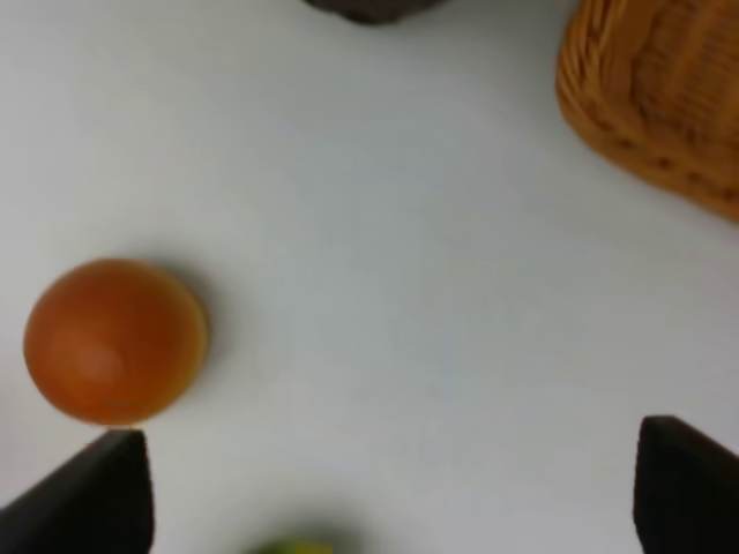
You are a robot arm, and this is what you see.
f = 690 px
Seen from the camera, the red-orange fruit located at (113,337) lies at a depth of 0.236 m.
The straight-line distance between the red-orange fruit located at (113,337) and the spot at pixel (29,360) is 0.032 m.
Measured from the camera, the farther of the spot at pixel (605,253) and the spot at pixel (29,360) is the spot at pixel (605,253).
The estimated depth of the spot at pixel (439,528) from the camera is 0.303 m.
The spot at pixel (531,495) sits 0.304 m from the camera.
